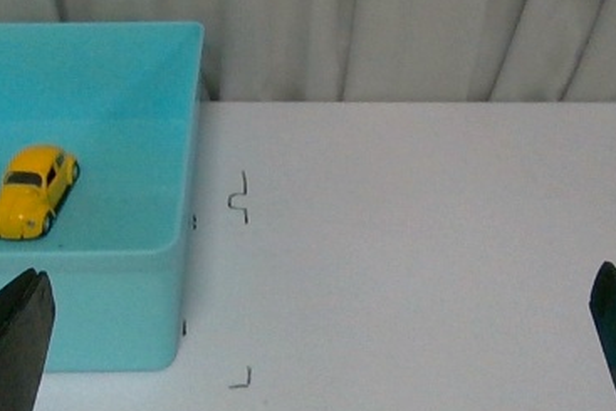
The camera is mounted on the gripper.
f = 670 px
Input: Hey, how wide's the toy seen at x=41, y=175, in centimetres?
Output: ~4.5 cm
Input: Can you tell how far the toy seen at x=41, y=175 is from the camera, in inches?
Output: ~19.3 in
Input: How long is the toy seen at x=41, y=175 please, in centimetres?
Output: ~7.7 cm
